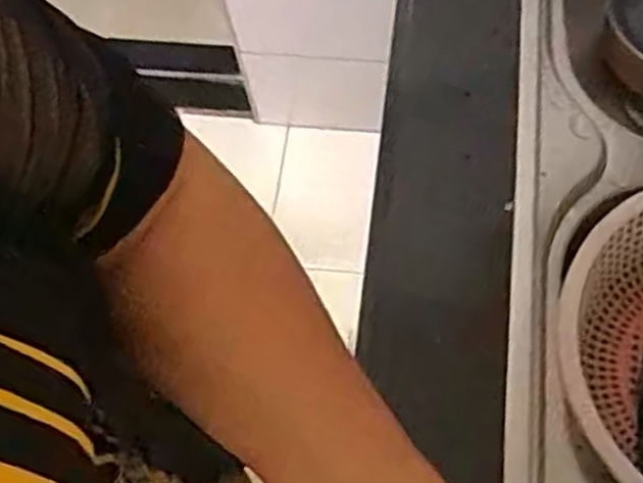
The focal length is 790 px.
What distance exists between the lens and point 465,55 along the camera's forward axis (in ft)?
2.363

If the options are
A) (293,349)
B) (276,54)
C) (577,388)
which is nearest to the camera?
(293,349)

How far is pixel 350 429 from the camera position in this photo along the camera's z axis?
36.1 centimetres

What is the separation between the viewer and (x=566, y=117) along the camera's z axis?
1.964 ft

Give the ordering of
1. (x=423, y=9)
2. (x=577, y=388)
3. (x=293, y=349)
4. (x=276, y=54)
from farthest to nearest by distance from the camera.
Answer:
(x=276, y=54), (x=423, y=9), (x=577, y=388), (x=293, y=349)

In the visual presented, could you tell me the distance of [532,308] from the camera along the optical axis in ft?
1.896

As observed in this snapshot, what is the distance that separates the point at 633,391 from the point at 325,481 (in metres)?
0.351

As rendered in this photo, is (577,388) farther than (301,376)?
Yes

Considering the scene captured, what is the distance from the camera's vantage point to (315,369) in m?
0.359

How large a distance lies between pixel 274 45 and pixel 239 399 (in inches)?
39.97

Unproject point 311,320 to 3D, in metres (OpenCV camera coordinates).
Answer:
(-0.004, 0.035, 0.362)

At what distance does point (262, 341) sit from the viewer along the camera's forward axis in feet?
1.157

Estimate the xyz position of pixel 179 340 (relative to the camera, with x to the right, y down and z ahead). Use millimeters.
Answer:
(-60, 42, 346)

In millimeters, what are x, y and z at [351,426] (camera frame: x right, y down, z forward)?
(14, 83, 361)

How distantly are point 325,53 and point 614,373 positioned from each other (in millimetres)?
792

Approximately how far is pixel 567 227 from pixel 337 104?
0.850 meters

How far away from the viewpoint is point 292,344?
1.170ft

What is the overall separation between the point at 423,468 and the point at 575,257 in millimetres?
261

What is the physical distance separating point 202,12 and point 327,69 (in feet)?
0.722

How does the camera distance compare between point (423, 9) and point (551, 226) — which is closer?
point (551, 226)

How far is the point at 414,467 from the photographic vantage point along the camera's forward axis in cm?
36.3

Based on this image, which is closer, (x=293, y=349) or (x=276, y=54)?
(x=293, y=349)

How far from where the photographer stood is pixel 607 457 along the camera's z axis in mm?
526
